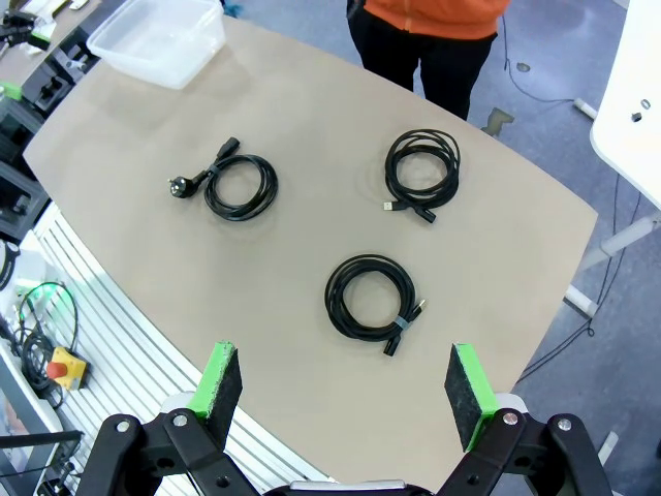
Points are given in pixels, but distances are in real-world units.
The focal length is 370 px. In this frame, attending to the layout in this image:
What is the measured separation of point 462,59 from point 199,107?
61.0cm

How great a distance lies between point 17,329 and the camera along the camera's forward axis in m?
0.737

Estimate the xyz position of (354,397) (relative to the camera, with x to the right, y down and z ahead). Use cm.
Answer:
(3.2, 20.1, 50.8)

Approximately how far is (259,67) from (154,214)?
0.362 meters

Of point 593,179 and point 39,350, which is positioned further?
point 593,179

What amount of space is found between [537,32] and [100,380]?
102.39 inches

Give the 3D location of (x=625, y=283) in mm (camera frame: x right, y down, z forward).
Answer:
(1309, 123, 1310)

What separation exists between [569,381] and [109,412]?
1570 mm

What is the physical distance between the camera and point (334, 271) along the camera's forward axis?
0.554 meters

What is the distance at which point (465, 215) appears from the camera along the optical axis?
564mm

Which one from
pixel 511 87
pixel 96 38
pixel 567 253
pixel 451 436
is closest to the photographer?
pixel 451 436

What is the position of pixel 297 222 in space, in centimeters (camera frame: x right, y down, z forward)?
(-5.4, -5.2, 58.8)

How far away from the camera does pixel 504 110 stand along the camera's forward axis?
1.611 meters

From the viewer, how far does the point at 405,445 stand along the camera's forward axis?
0.481m

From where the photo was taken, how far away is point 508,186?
57.0 centimetres

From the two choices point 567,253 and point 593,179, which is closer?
point 567,253

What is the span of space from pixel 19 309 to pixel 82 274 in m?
0.209

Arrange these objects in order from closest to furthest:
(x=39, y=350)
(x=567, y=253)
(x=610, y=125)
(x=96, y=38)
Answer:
(x=567, y=253) < (x=610, y=125) < (x=96, y=38) < (x=39, y=350)

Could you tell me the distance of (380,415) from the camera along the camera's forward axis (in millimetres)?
496

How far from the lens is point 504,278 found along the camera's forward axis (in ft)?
1.740

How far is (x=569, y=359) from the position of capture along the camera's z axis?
4.180 ft

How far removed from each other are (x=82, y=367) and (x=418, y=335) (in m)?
0.713

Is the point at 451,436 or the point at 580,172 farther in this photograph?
the point at 580,172
